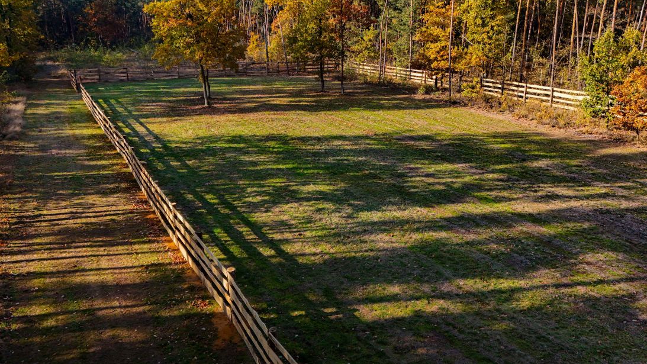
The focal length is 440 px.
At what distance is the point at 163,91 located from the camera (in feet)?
142

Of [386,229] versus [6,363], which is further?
[386,229]

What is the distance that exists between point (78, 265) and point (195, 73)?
50435 millimetres

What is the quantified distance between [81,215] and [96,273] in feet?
14.1

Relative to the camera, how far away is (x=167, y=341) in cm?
850

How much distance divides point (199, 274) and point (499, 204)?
32.8ft

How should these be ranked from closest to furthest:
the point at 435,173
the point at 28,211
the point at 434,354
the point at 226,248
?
the point at 434,354
the point at 226,248
the point at 28,211
the point at 435,173

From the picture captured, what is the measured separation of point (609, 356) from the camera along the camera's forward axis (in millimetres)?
7780

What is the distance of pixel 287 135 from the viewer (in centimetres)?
2524

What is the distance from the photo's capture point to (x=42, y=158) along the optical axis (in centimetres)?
2087

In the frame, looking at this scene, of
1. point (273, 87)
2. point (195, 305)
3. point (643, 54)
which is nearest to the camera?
point (195, 305)

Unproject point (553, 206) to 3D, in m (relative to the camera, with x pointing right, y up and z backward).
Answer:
(7.75, -0.82, -14.66)

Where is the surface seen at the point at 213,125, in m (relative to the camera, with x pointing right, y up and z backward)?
(-6.80, 3.49, -27.78)

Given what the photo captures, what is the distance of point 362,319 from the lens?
8989mm

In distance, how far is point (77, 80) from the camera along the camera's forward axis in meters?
42.9

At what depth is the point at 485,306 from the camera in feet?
30.6

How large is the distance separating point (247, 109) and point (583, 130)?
2240 cm

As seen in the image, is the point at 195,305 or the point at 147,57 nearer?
the point at 195,305

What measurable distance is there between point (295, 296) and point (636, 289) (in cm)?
777

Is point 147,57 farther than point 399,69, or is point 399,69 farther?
point 147,57

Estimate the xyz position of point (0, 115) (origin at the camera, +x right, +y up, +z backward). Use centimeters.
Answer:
(-2010, 414, -2848)

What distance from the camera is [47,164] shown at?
20.0 m

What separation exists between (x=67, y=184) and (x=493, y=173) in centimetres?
1693
